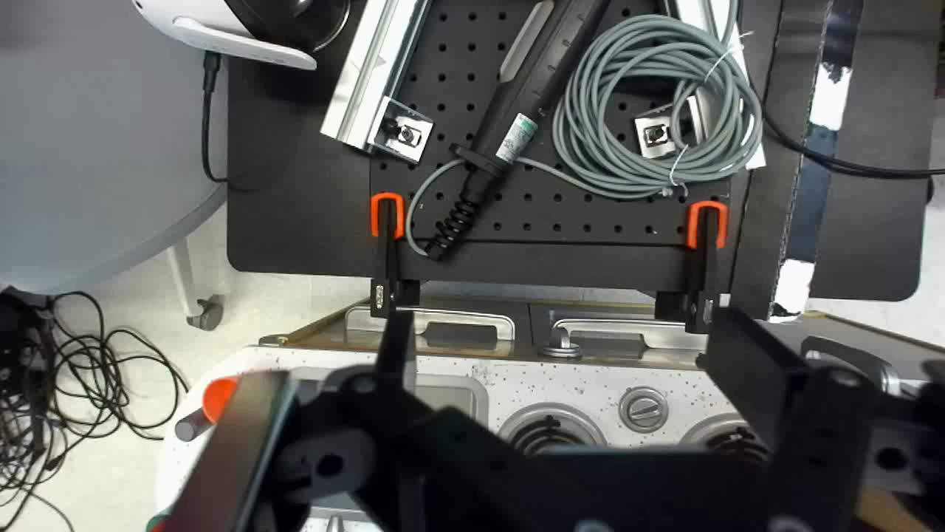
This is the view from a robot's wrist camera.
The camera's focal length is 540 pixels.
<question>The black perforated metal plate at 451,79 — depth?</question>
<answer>45.5 centimeters</answer>
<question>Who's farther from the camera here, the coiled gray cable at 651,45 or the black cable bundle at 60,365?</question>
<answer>The black cable bundle</answer>
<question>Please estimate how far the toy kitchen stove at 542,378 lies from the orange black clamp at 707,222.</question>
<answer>26.8 centimeters</answer>
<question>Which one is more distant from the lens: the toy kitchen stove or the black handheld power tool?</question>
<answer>The toy kitchen stove</answer>
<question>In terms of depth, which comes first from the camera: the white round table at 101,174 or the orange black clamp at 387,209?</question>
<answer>The orange black clamp</answer>
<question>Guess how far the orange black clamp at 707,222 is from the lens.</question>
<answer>44.0 centimeters</answer>
